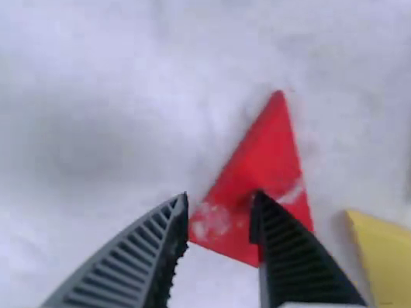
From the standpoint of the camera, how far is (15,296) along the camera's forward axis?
0.551 feet

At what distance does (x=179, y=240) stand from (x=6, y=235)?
0.082m

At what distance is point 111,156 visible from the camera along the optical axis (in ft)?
0.416

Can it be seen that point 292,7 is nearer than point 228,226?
Yes

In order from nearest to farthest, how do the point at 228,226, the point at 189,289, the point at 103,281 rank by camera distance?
the point at 103,281
the point at 228,226
the point at 189,289

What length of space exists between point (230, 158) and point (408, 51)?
0.066m

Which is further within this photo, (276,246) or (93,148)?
(93,148)

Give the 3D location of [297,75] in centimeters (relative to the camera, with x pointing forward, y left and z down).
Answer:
(11.1, -2.9, -2.5)

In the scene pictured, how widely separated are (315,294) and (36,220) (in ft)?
0.365

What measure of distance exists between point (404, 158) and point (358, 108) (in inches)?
1.14

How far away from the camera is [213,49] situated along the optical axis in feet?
0.349

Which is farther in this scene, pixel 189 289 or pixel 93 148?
pixel 189 289

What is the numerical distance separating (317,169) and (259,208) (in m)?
0.029

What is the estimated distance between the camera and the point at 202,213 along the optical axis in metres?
0.135

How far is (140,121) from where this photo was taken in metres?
0.119

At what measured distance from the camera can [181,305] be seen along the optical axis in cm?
17.1

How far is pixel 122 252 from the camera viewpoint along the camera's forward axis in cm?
9.5

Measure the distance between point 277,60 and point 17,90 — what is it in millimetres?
84

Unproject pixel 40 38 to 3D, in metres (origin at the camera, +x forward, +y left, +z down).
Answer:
(0.105, 0.049, -0.035)

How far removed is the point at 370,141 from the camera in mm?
124

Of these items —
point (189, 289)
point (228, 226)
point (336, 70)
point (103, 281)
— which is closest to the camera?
point (103, 281)

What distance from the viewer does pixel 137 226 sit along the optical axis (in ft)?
0.348

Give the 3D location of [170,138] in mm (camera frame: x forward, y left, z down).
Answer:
(123, 12, -5)
